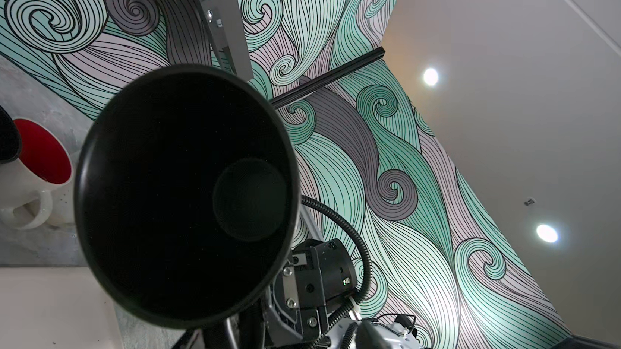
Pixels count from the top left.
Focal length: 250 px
(1) Looking at a transparency of this image from the side where it reads correctly, is the mug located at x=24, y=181 to the left or right?
Solution: Left.
(2) To drag the handle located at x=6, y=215 toward the middle of the image, which side of it do you hold, right or left?
Solution: Right.
